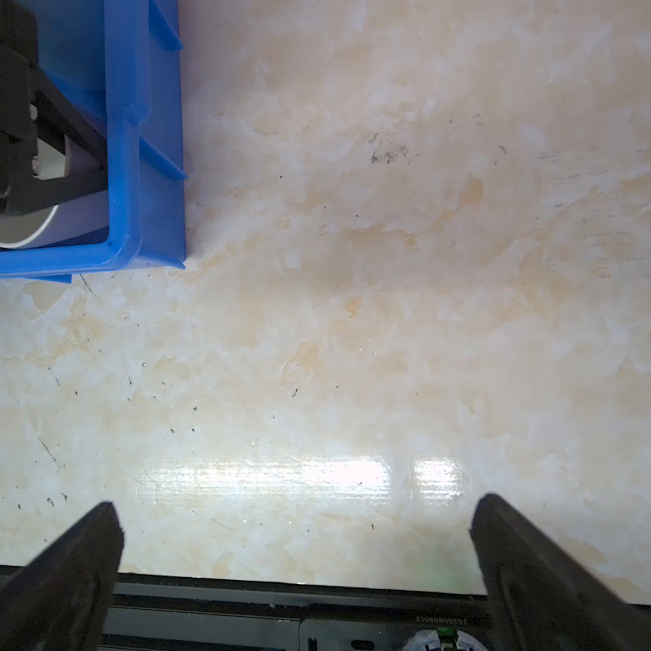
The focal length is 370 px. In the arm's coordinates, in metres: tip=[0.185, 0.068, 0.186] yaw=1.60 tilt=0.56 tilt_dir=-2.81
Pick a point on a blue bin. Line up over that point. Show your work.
Blue bin: pixel (140, 104)
Spot straight below the gripper: (338, 399)
Offset right in the image ~ -0.098 m
Offset up in the image ~ 0.162 m
Image right, in the arm's axes = (cos(yaw), sin(yaw)) = (cos(1.60), sin(1.60)) = (-0.029, 1.000)
Image up, in the arm's axes = (-sin(yaw), cos(yaw)) = (-1.000, -0.029)
Move = offset right * image right + offset up * image up = -0.098 * (-0.029, 1.000) + 0.162 * (-1.000, -0.029) = (-0.159, -0.103) m
Goal = tip + move = (0.185, 0.068) + (-0.159, -0.103) = (0.026, -0.035) m
Length of the move = sqrt((-0.159)**2 + (-0.103)**2) = 0.189 m
Lined up already (within 0.02 m)? 0.189 >= 0.02, so no
